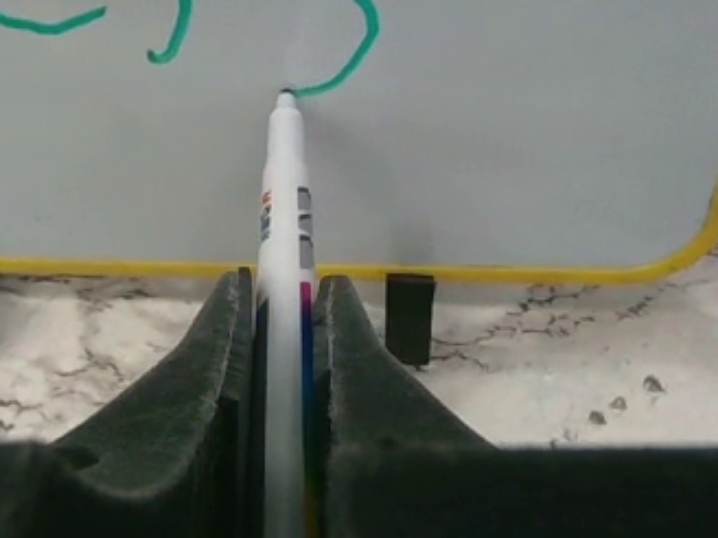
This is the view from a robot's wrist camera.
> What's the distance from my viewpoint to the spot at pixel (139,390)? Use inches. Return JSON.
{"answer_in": 3.9}
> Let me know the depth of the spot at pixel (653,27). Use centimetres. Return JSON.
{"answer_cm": 17.3}
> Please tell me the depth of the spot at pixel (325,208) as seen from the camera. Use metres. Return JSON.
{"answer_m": 0.225}
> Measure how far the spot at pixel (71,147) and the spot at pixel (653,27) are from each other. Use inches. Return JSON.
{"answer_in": 5.6}
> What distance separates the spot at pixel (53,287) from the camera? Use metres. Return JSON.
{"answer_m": 0.278}
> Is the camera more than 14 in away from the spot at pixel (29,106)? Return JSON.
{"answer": false}
